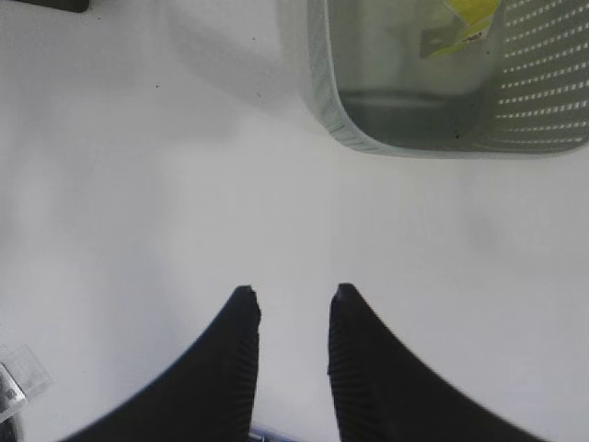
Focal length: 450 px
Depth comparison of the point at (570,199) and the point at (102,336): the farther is the point at (570,199).
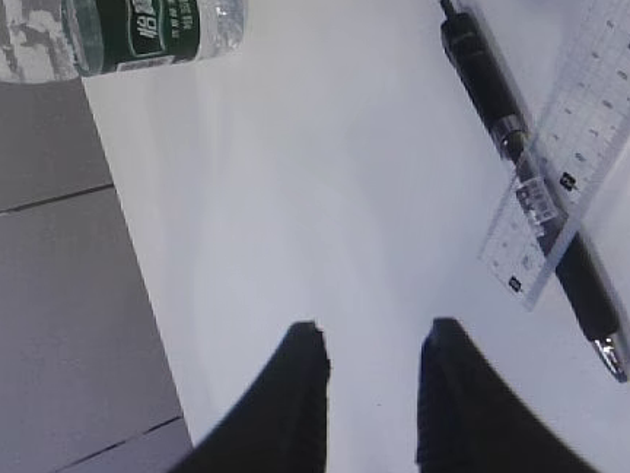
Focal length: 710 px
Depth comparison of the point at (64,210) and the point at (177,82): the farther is the point at (64,210).
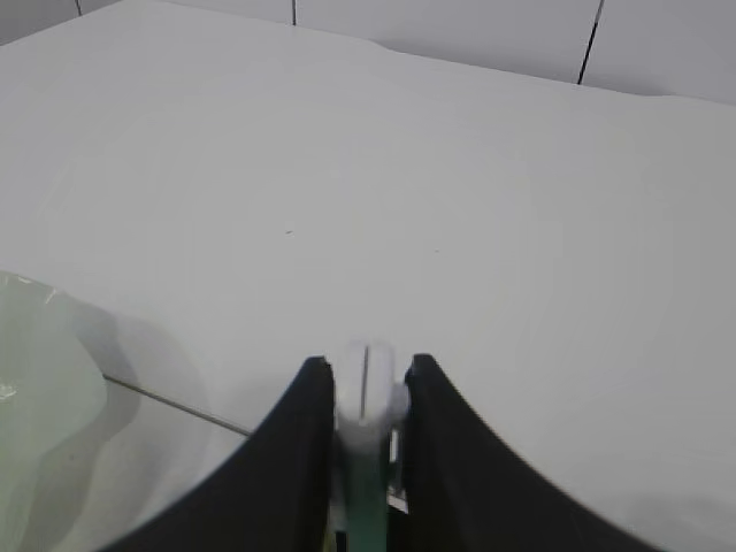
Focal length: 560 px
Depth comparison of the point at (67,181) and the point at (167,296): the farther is the point at (67,181).
